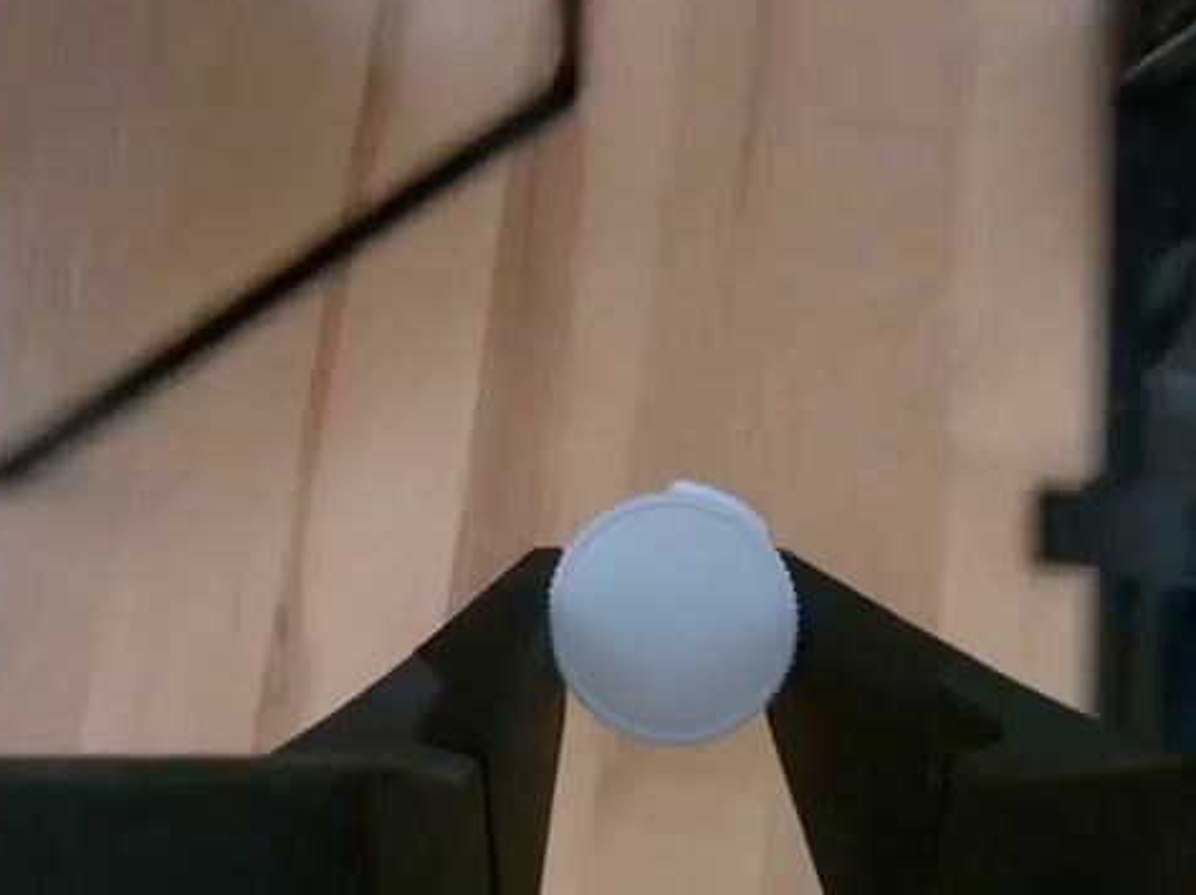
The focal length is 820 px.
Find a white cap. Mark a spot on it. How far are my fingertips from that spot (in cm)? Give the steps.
Where the fingertips would meet: at (656, 591), depth ≈ 11.0 cm
White cap: at (671, 587), depth ≈ 9.3 cm
Ahead = object depth - fingertip depth = 9.3 - 11.0 = -1.7 cm
Right of the fingertips ≈ 0.0 cm
Down from the fingertips ≈ -0.3 cm
Straight-line distance = sqrt(ahead^2 + right^2 + down^2) = sqrt((-1.7)^2 + 0.0^2 + (-0.3)^2) = 1.7 cm
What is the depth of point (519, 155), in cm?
25.1
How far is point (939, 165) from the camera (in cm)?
25.9
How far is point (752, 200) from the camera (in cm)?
25.3
